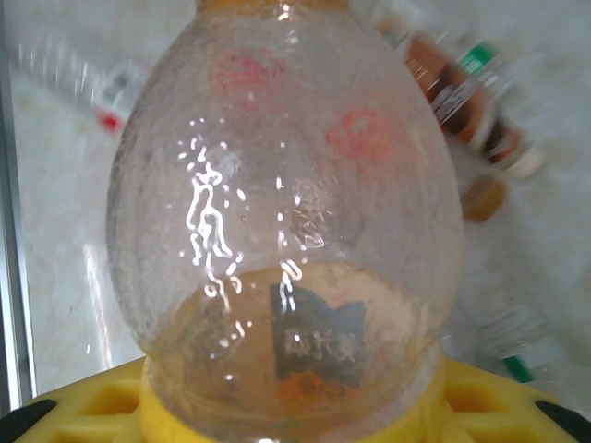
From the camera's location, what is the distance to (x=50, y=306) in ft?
0.926

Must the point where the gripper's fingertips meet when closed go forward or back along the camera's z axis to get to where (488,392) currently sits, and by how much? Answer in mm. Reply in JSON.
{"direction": "back", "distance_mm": 26}

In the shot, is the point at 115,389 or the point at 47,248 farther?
the point at 47,248

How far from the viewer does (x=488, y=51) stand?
332 millimetres

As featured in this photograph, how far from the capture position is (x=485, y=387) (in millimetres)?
68

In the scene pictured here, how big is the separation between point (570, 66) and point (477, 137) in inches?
7.47

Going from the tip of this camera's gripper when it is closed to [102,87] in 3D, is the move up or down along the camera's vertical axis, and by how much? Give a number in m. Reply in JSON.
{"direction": "up", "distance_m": 0.143}

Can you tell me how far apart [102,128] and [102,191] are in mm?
65

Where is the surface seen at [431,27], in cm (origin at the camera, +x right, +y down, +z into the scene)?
(13.5, -19.7, 35.7)

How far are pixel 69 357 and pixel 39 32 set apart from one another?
328 millimetres

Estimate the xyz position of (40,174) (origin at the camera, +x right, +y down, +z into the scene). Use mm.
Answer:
(-227, -45, 319)

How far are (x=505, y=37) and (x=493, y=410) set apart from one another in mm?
467

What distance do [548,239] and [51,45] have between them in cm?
51.8

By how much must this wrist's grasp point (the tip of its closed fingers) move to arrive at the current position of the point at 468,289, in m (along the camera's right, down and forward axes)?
(0.146, 0.019, 0.213)

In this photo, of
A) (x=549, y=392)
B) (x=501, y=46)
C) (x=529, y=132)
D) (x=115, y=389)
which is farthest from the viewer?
(x=501, y=46)

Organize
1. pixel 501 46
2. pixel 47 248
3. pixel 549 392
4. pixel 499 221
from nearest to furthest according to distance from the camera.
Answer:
pixel 549 392 < pixel 47 248 < pixel 499 221 < pixel 501 46

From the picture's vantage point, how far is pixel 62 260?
0.967ft

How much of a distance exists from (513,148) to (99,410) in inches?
13.92

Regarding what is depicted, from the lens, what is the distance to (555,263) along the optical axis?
12.55 inches

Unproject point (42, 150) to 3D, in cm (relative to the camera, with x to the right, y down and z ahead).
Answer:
(-23.0, -6.8, 32.7)

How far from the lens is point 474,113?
1.013 feet

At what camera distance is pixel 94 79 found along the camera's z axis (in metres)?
0.355

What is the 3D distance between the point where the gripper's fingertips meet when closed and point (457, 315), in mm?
248

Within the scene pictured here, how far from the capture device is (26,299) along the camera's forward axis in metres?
0.284

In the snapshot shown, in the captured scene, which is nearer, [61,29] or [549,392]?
[549,392]

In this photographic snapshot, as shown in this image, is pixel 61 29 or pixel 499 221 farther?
pixel 61 29

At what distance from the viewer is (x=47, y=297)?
28.5cm
